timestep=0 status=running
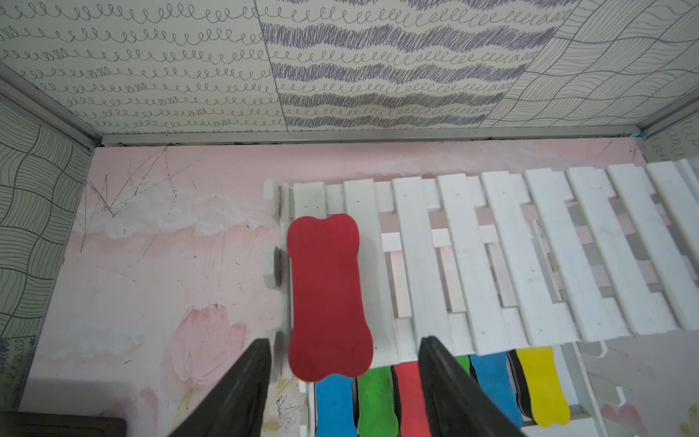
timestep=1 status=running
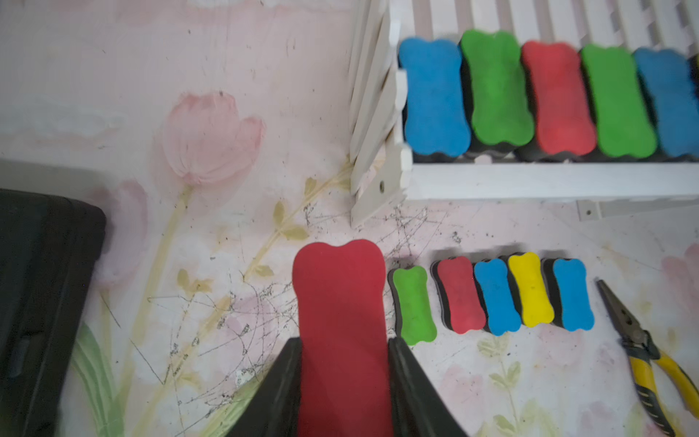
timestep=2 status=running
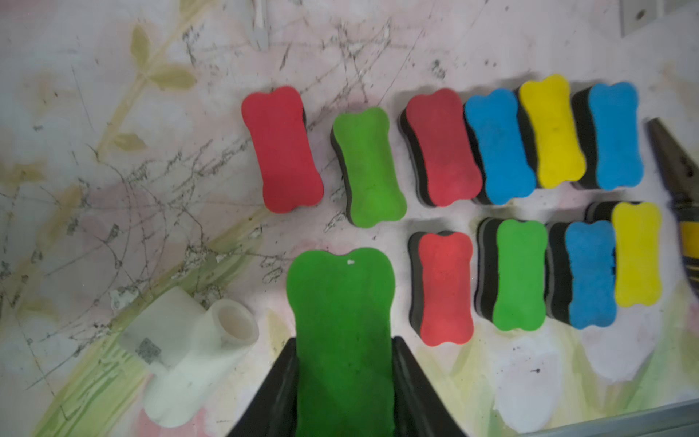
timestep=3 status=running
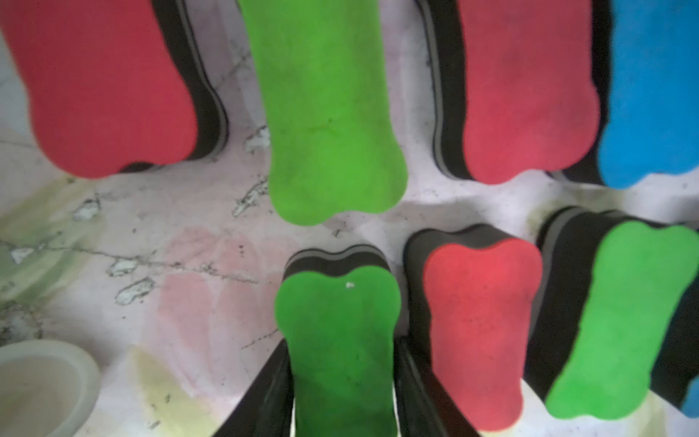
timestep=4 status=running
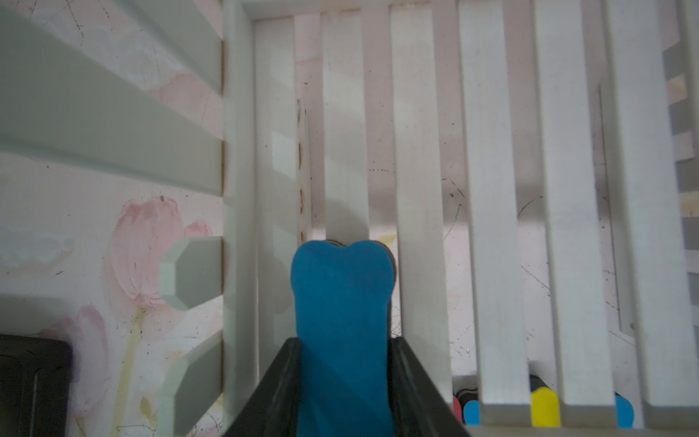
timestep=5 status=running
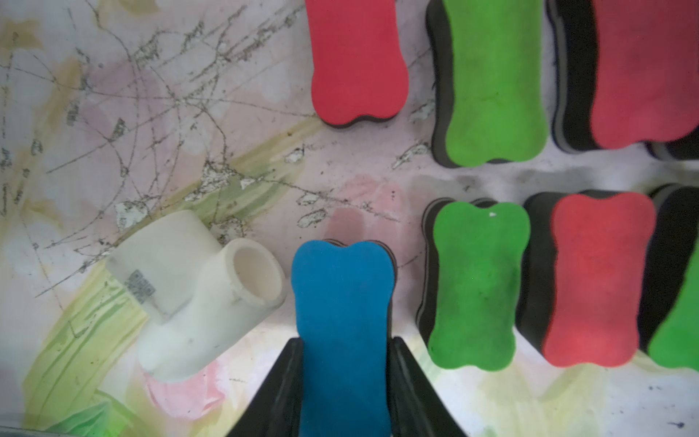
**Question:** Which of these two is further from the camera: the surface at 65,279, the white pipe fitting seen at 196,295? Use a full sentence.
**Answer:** Ranking the surface at 65,279 and the white pipe fitting seen at 196,295 by depth, the farther comes out as the surface at 65,279.

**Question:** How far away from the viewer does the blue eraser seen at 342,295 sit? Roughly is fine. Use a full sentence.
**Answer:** Measured from the camera, the blue eraser seen at 342,295 is 88 mm away.

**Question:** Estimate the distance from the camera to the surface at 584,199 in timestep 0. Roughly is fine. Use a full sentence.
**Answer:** The z-distance from the camera to the surface at 584,199 in timestep 0 is 161 mm.

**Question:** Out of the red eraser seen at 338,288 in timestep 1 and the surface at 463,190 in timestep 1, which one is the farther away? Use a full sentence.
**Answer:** Of the red eraser seen at 338,288 in timestep 1 and the surface at 463,190 in timestep 1, the camera is farther from the surface at 463,190 in timestep 1.

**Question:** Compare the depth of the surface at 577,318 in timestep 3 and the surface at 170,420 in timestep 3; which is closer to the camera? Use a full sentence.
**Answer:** Looking at the surface at 577,318 in timestep 3 and the surface at 170,420 in timestep 3, what sits nearer the lens is the surface at 577,318 in timestep 3.

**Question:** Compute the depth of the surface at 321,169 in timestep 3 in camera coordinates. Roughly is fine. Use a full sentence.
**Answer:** Seen from the camera, the surface at 321,169 in timestep 3 lies at a depth of 64 mm.

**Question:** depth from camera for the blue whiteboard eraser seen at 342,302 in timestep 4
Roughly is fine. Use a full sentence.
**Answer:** The blue whiteboard eraser seen at 342,302 in timestep 4 has a depth from the camera of 87 mm.

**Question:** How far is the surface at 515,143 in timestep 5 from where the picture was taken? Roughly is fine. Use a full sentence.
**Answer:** Seen from the camera, the surface at 515,143 in timestep 5 lies at a depth of 93 mm.

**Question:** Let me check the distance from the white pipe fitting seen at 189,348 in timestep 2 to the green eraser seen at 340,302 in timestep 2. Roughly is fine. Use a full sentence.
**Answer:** In the real scene, the white pipe fitting seen at 189,348 in timestep 2 and the green eraser seen at 340,302 in timestep 2 are separated by 104 mm, point to point.

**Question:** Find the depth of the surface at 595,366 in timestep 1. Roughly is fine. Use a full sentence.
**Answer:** The surface at 595,366 in timestep 1 has a depth from the camera of 274 mm.

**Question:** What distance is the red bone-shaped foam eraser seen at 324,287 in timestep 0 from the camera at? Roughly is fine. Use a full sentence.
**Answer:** Measured from the camera, the red bone-shaped foam eraser seen at 324,287 in timestep 0 is 117 mm away.

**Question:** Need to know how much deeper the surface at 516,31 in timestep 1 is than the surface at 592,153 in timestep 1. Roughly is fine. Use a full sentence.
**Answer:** With the surface at 592,153 in timestep 1 set to zero depth, the surface at 516,31 in timestep 1 sits at 29 mm.

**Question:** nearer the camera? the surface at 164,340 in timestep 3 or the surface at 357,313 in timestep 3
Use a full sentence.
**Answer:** Checking the surface at 164,340 in timestep 3 against the surface at 357,313 in timestep 3, the one with less depth is the surface at 357,313 in timestep 3.

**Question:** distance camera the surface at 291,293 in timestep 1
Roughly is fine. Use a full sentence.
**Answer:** The z-distance from the camera to the surface at 291,293 in timestep 1 is 260 mm.

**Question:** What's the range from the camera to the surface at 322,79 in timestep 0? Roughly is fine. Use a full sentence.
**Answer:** The camera sees the surface at 322,79 in timestep 0 at a depth of 401 mm.

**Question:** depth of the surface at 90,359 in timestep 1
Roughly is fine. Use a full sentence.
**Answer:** From where the picture was taken, the surface at 90,359 in timestep 1 is about 234 mm away.

